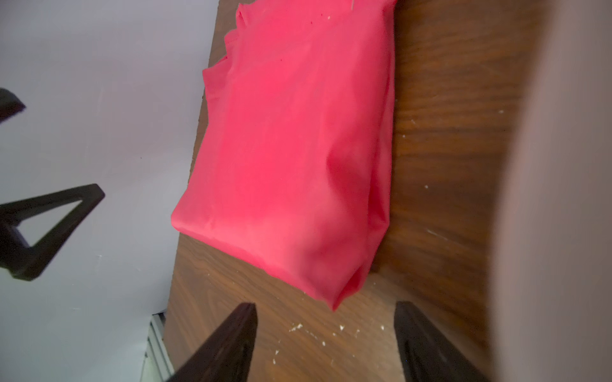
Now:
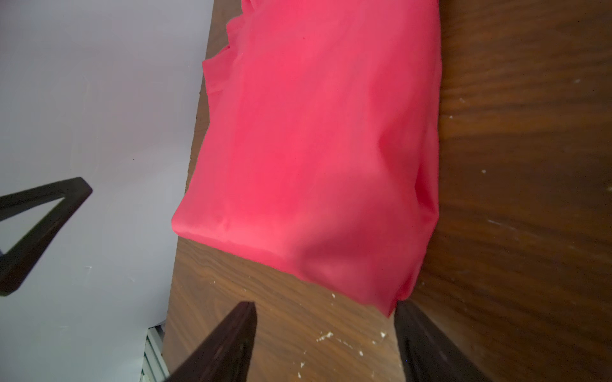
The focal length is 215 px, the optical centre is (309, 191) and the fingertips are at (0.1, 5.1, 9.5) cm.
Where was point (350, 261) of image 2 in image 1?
[302, 262]
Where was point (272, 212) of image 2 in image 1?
[248, 215]
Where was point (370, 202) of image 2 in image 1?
[319, 213]
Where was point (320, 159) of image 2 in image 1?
[284, 173]
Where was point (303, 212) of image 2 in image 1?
[271, 217]
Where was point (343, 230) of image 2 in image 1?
[296, 235]
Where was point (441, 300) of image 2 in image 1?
[388, 299]
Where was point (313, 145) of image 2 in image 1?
[280, 161]
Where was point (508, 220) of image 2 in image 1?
[443, 231]
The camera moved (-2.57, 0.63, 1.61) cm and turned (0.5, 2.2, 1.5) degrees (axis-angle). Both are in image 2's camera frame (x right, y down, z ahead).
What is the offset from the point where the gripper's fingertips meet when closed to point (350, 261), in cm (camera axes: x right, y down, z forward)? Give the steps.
Same point in image 1: (302, 262)
Lens distortion: small
With the camera's turn undone = (302, 262) rotated by (-0.5, -2.2, -1.5) degrees = (296, 264)
Shift in x = 296 - 350 = -54 px
Pixels from centre = 296 - 309 = -13 px
Depth = (focal length × move right - pixels from centre × move ahead) / shift = (215 × (-2.57) - (-13) × 1.61) / (-54) = (-552.55 - (-20.93)) / (-54) = -531.62 / (-54) = 9.8 cm
Right of the camera ≈ 1.9 cm
Down from the camera ≈ 3.0 cm
From the fingertips = (right, down, depth) - fingertips = (1.9, 3.0, 9.8) - (0.1, 5.1, 9.5) = (1.8, -2.1, 0.3) cm
Between the fingers? maybe
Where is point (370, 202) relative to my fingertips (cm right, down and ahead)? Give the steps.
Same point in image 1: (319, 213)
Lens distortion: small
With the camera's turn undone = (319, 213) rotated by (-0.5, -2.2, -1.5) degrees = (311, 215)
Shift in x = 311 - 370 = -59 px
Pixels from centre = 311 - 309 = 2 px
Depth = (focal length × move right - pixels from centre × move ahead) / shift = (215 × (-2.57) - 2 × 1.61) / (-59) = (-552.55 - 3.22) / (-59) = -555.77 / (-59) = 9.4 cm
Right of the camera = (x - centre x) × depth / focal length = (370 - 309) × 9.4 / 215 = 2.7 cm
Down from the camera = (y - centre y) × depth / focal length = (202 - 191) × 9.4 / 215 = 0.5 cm
From the fingertips = (right, down, depth) - fingertips = (2.7, 0.5, 9.4) - (0.1, 5.1, 9.5) = (2.6, -4.6, -0.1) cm
Between the fingers? no
